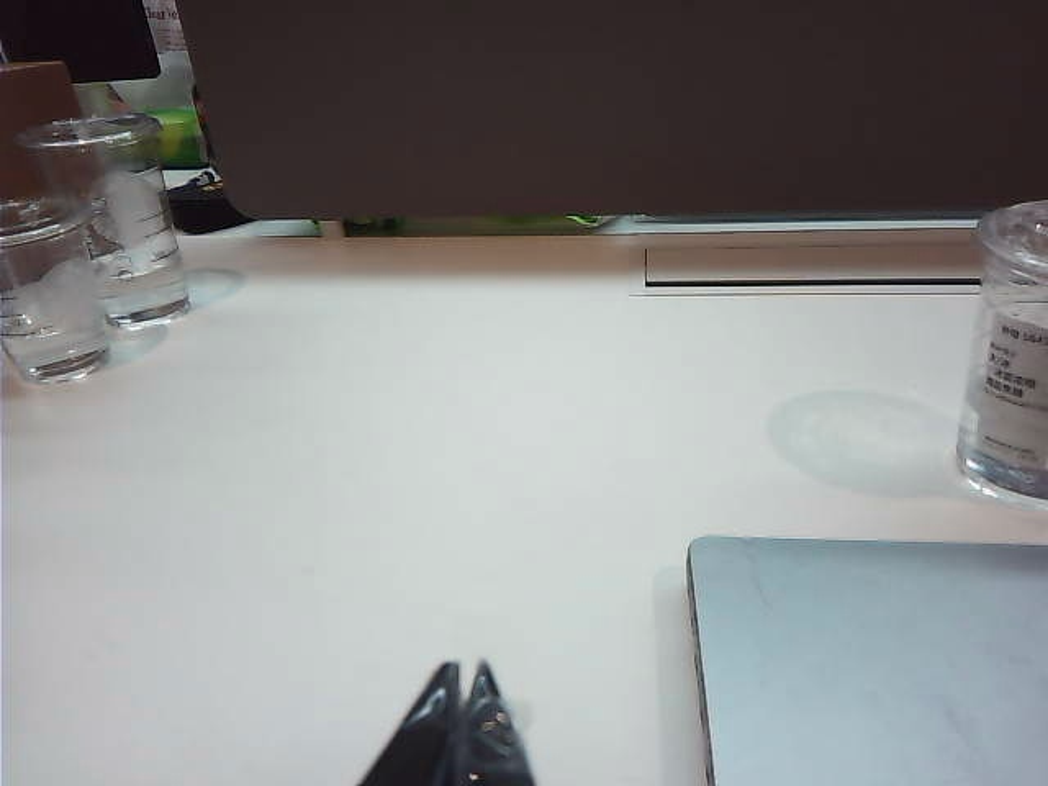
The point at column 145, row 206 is 0.084 metres above the work surface.
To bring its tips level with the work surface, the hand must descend 0.149 metres.
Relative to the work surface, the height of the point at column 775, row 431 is 0.000 metres.
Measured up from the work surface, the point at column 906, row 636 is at 0.021 metres.
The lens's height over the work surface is 0.229 metres.
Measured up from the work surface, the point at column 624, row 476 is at 0.000 metres.
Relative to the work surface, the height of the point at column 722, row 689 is 0.022 metres.
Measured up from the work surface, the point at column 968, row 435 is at 0.021 metres.
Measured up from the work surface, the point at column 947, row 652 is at 0.021 metres.
